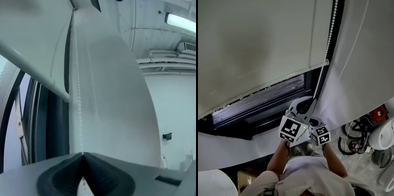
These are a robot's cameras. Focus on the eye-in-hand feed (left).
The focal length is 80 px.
Pixel 95,95: less than 400 millimetres from camera? Format: JSON
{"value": true}
Pixel 106,105: less than 420 millimetres from camera? Format: JSON
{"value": true}
Pixel 143,158: less than 80 millimetres from camera? Format: JSON
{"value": false}
Pixel 117,127: less than 400 millimetres from camera? Format: JSON
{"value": true}
Pixel 122,137: less than 290 millimetres from camera? Format: JSON
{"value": true}
Pixel 109,91: less than 100 millimetres from camera? Format: JSON
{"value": false}
